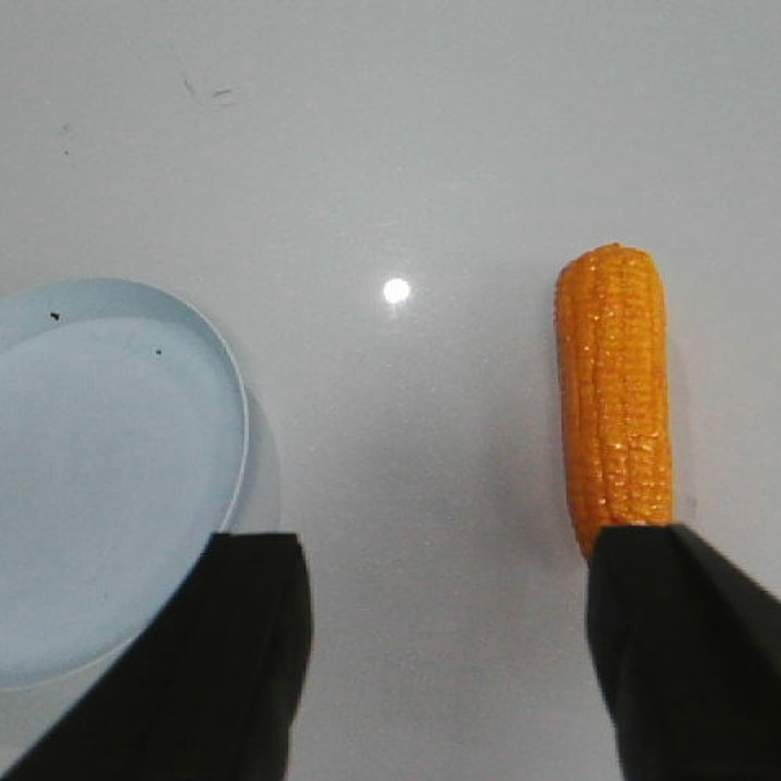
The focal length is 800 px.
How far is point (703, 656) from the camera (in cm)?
8.8
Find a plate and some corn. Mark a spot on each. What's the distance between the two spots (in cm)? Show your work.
Plate: at (12, 490), depth ≈ 37.1 cm
Corn: at (614, 396), depth ≈ 29.8 cm
Difference across the image ≈ 26.4 cm
Depth difference = 37.1 - 29.8 = 7.3 cm
Straight-line distance = √(difference across the image² + depth difference²) = √(26.4² + 7.3²) = 27.4 cm
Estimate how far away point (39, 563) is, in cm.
35.4
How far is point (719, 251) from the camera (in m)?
0.364
